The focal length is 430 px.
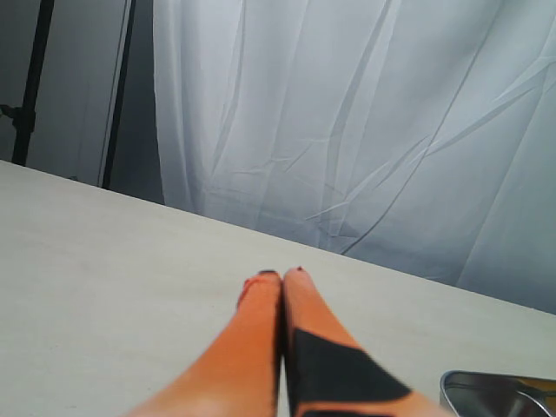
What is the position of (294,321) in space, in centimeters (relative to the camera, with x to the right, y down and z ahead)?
(0.4, 2.7, 8.9)

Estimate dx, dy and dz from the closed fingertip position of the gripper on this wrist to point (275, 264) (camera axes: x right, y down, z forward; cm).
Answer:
(-0.3, 7.8, 50.1)

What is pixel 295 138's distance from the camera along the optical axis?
75.0 cm

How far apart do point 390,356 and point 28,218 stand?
47.6 centimetres

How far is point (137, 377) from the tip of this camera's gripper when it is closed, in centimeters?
30.1

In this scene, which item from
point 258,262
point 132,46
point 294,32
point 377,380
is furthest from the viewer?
point 132,46

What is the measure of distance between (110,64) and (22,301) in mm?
737

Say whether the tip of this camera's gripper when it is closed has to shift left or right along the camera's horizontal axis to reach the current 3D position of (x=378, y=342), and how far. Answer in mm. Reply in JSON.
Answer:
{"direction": "right", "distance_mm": 120}

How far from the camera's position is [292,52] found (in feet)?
2.314

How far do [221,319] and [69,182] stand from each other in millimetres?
374

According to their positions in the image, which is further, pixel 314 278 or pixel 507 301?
pixel 507 301

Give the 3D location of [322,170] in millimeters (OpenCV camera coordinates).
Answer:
(83, -33, 766)

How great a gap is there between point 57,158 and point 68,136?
65 millimetres

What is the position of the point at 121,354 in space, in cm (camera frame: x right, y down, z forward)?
(-13.8, 14.7, 38.3)

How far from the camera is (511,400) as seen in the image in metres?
0.412

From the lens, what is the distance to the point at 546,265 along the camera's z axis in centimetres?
78.3

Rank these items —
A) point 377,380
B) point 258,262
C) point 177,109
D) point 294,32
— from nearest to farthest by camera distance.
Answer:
point 377,380, point 258,262, point 294,32, point 177,109

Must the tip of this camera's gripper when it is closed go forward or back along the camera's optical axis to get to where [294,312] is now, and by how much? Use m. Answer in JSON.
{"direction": "back", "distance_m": 0.027}

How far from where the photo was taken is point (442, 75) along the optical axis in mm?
703

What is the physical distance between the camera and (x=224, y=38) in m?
0.704

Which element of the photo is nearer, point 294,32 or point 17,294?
point 17,294

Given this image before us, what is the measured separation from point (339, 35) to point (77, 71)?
0.658 m

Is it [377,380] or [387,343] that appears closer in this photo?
[377,380]

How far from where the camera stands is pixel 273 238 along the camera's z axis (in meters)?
0.702

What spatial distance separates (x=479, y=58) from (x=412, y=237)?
32.4cm

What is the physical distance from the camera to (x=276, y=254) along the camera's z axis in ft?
2.137

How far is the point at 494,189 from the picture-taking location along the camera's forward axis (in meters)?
0.749
